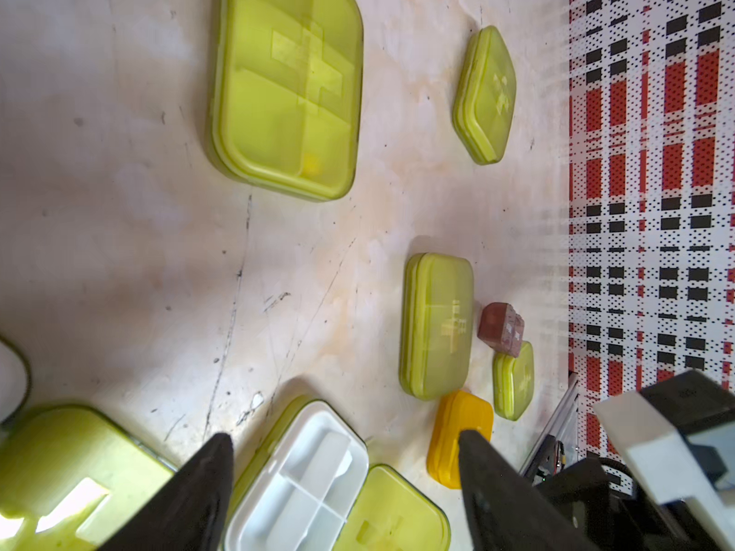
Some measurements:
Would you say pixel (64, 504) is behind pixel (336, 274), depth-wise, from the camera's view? No.
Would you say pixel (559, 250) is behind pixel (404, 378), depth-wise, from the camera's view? Yes.
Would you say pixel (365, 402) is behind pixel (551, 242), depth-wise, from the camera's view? No.
